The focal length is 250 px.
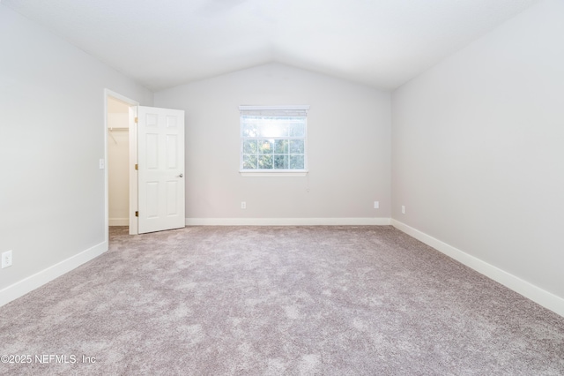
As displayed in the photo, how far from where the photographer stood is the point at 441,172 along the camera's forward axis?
10.3ft

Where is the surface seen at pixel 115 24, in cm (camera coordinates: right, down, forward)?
(-162, -159, 246)

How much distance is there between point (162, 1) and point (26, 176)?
1937 mm

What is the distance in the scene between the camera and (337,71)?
421cm

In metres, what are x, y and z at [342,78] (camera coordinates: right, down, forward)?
(1.07, -1.94, 4.47)

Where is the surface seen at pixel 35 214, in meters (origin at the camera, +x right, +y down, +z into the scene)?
(-2.17, 0.23, 2.22)

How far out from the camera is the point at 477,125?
257 centimetres

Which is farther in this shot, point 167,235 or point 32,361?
point 167,235

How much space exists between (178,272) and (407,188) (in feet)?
11.4

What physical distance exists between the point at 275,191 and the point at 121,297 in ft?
9.76

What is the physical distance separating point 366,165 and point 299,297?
3.22 metres

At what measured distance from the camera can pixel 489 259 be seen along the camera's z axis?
2.41 meters

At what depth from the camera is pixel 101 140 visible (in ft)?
10.2

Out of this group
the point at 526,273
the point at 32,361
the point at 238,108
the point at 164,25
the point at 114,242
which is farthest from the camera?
the point at 238,108

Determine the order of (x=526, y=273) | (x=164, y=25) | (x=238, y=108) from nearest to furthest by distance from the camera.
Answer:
(x=526, y=273)
(x=164, y=25)
(x=238, y=108)

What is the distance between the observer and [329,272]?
8.20 feet

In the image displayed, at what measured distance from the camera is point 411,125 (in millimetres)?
3840

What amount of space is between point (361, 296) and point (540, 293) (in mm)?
1331

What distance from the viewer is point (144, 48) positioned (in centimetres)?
304

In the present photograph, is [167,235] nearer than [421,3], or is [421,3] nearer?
[421,3]

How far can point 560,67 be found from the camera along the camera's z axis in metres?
1.80

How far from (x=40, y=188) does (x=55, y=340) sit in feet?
4.79

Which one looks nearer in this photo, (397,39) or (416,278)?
(416,278)
